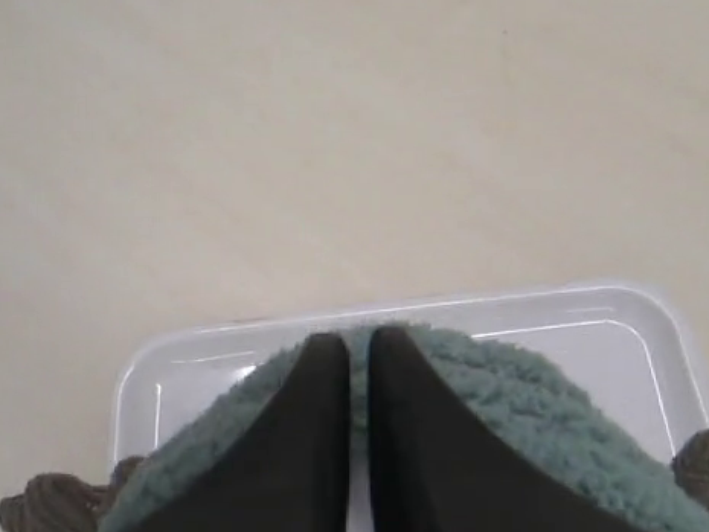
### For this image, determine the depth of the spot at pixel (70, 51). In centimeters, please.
45.3 centimetres.

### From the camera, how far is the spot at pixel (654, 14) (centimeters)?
41.5 centimetres.

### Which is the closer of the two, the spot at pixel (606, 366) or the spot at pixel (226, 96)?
The spot at pixel (606, 366).

